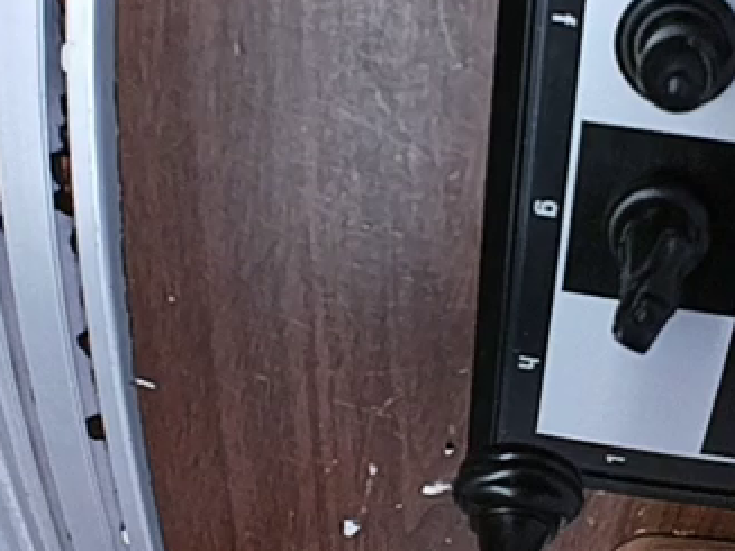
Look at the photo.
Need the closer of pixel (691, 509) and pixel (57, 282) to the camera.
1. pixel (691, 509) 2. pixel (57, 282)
1
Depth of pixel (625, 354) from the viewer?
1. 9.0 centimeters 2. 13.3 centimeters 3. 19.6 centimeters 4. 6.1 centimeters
2
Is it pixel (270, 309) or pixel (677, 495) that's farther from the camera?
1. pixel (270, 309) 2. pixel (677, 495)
1
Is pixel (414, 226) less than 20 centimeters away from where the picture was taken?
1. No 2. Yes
2
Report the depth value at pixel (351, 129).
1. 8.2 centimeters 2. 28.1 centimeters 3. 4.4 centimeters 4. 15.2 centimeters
4
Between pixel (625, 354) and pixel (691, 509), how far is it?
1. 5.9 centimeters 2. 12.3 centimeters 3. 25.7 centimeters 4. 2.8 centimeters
1
